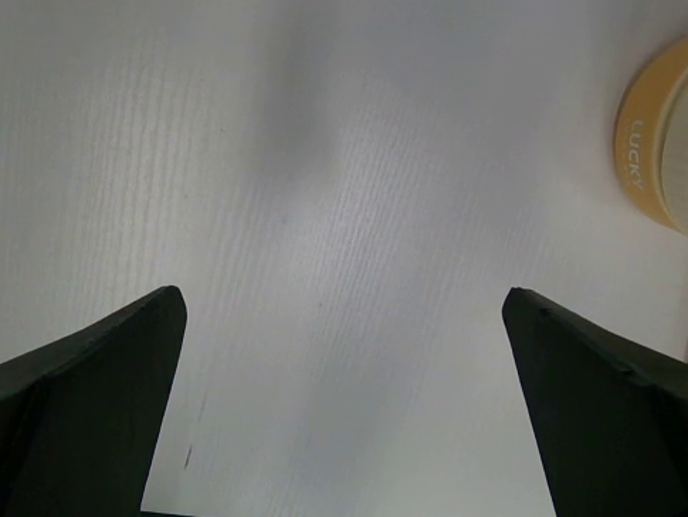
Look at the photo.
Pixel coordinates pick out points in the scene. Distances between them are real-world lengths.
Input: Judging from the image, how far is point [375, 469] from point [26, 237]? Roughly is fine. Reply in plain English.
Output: roughly 24 centimeters
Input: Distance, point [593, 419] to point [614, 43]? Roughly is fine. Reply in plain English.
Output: approx 26 centimeters
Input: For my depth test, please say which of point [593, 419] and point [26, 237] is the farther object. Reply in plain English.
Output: Point [26, 237], by depth.
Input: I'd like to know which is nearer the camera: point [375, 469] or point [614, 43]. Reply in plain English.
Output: Point [614, 43] is nearer.
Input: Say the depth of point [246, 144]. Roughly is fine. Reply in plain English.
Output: Depth: 28 centimeters.
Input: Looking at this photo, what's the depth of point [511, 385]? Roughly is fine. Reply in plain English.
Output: It's roughly 35 centimeters from the lens.
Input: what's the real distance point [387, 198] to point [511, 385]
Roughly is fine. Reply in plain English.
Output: I'd say 15 centimeters.
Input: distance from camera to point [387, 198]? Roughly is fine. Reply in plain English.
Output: 30 centimeters, roughly.
